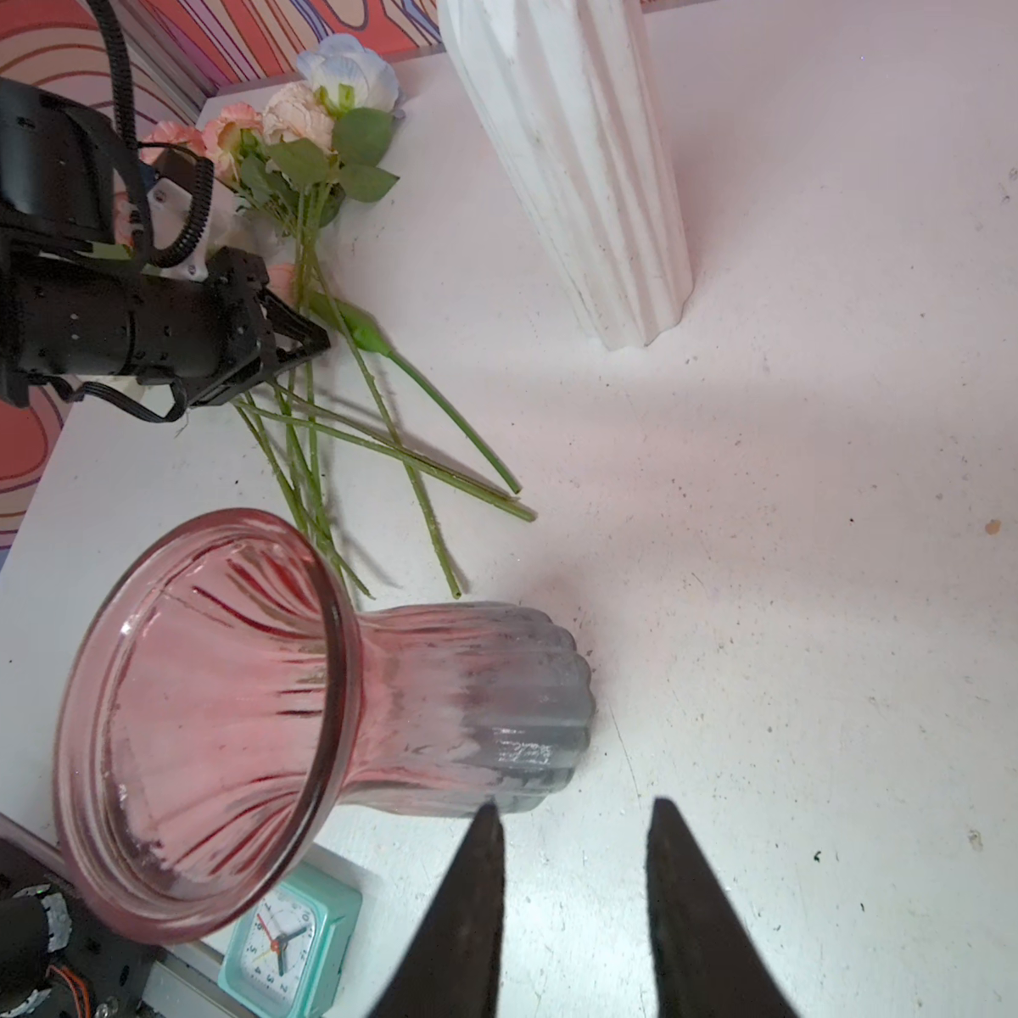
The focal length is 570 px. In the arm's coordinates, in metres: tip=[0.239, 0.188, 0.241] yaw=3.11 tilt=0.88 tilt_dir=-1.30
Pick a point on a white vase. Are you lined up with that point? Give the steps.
White vase: pixel (550, 61)
Spot straight below the gripper: (707, 765)
Gap right in the picture: about -0.017 m
Gap up in the picture: about 0.240 m
Picture right, in the arm's axes = (cos(yaw), sin(yaw)) = (cos(3.11), sin(3.11)) = (-1.000, 0.032)
Picture up, in the arm's axes = (-sin(yaw), cos(yaw)) = (-0.032, -1.000)
Move = gap right * picture right + gap up * picture up = -0.017 * (-1.000, 0.032) + 0.240 * (-0.032, -1.000) = (0.009, -0.241) m
New position = tip + move = (0.239, 0.188) + (0.009, -0.241) = (0.248, -0.053) m
Length of the move = sqrt(0.009^2 + (-0.241)^2) = 0.241 m
Lined up (within 0.02 m)? 0.241 >= 0.02, so no
